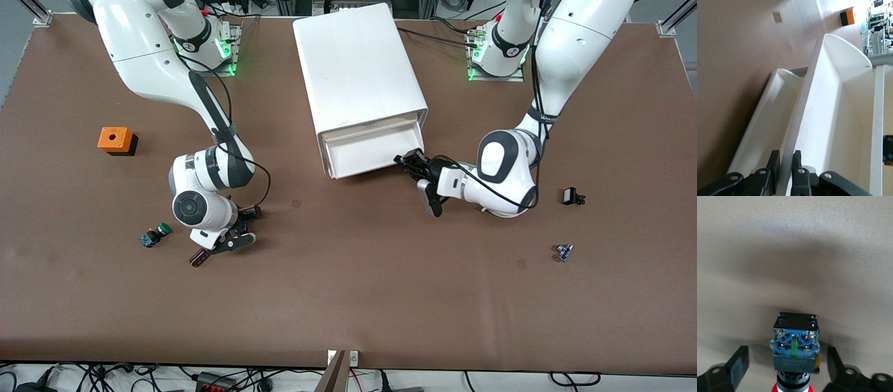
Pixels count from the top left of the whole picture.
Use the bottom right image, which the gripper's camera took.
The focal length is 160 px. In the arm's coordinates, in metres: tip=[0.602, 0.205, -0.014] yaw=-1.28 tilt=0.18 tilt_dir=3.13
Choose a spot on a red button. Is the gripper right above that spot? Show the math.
Red button: pixel (795, 349)
Spot straight below the gripper: (789, 352)
Gap right in the picture ≈ 0.009 m
Gap up in the picture ≈ 0.032 m
Picture right, in the arm's axes = (cos(yaw), sin(yaw)) = (cos(-1.28), sin(-1.28)) = (0.287, -0.958)
Picture up, in the arm's axes = (-sin(yaw), cos(yaw)) = (0.958, 0.287)
Move = gap right × picture right + gap up × picture up = 0.009 × (0.287, -0.958) + 0.032 × (0.958, 0.287) = (0.033, 0.001) m
Target = tip + move = (0.602, 0.205) + (0.033, 0.001) = (0.635, 0.206) m
Distance to move = √(0.033² + 0.001²) = 0.033 m
Lined up (within 0.02 m)? 0.033 ≥ 0.02, so no
